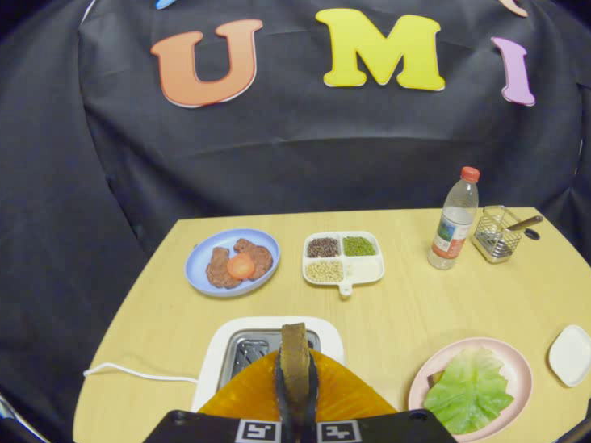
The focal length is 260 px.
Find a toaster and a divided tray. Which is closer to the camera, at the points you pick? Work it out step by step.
Toaster: at (266, 345), depth ≈ 21.2 cm
Divided tray: at (344, 258), depth ≈ 50.6 cm
Compare the depths: 21.2 < 50.6
Closer to the camera: toaster
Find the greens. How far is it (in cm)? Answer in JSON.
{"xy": [467, 390], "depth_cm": 23.6}
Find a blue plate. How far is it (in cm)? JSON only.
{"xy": [201, 261], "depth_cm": 52.8}
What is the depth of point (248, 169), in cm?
72.2
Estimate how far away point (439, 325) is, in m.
0.372
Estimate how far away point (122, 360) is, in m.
0.326
